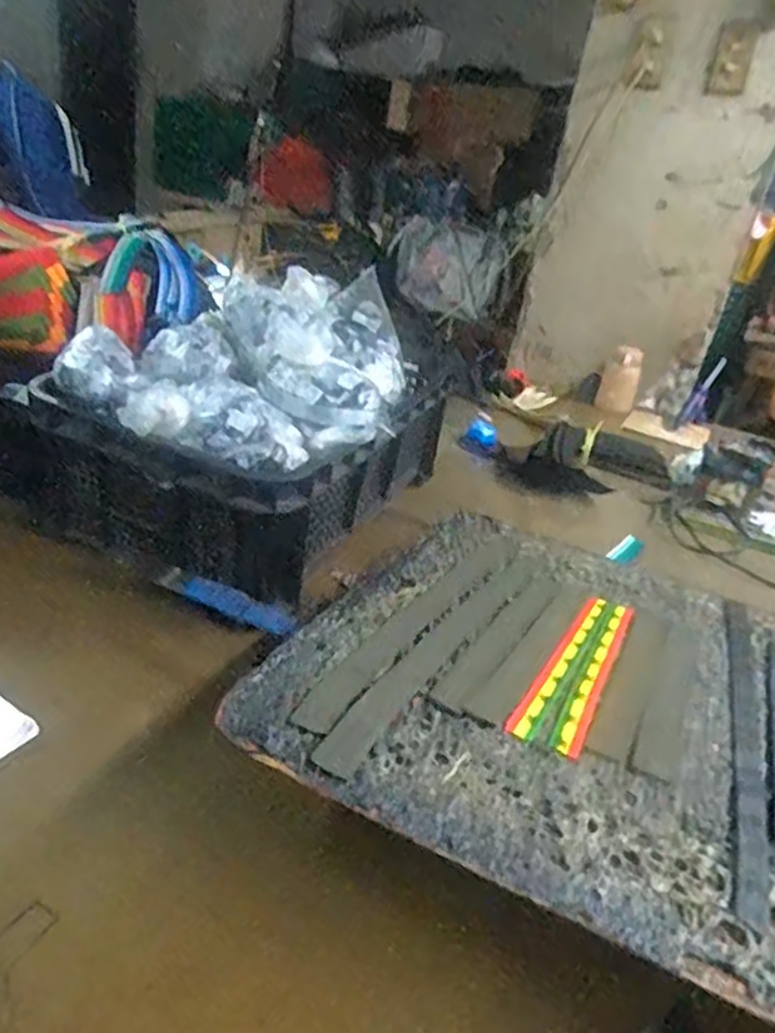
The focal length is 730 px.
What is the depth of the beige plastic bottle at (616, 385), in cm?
168.3
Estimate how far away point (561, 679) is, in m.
0.605
